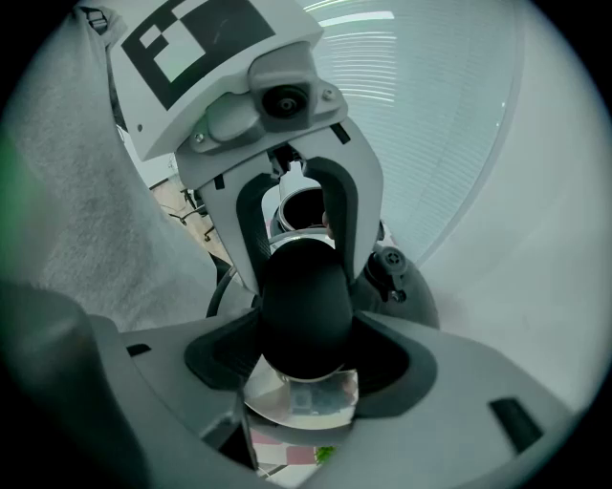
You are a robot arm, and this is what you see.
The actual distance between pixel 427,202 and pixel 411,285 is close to 21.7in.
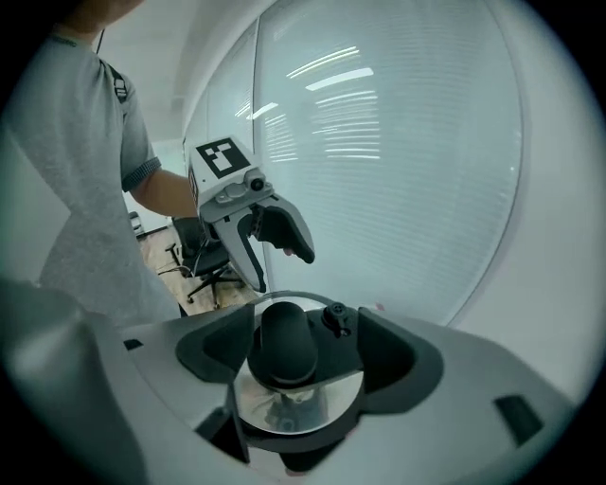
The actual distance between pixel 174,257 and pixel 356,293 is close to 66.0in.
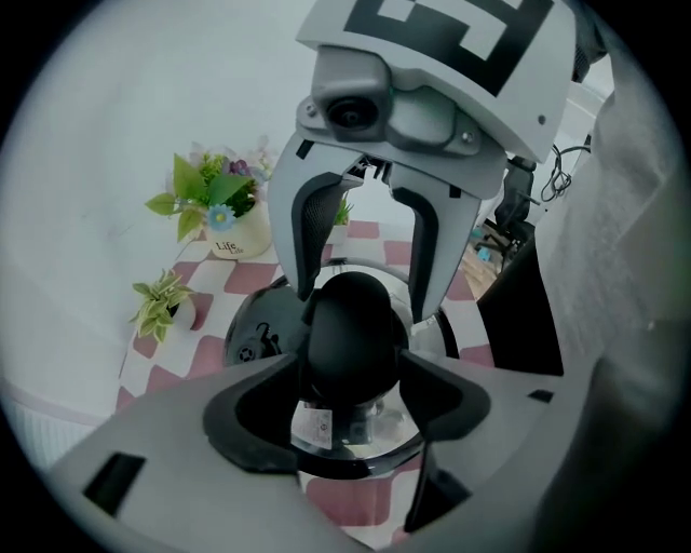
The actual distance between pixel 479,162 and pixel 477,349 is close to 8.6in.
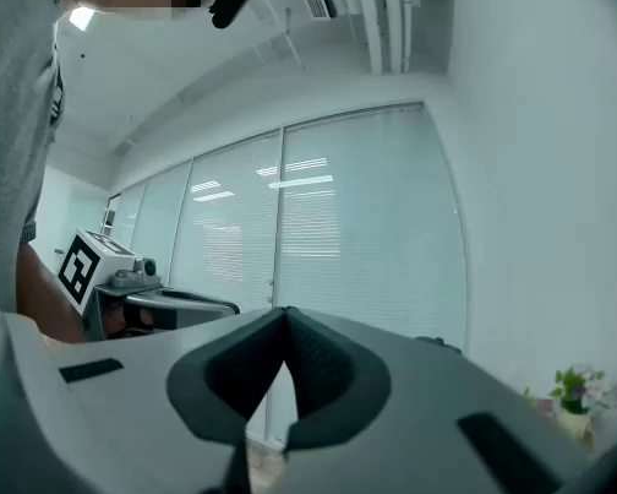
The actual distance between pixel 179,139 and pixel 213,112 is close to 24.8in.
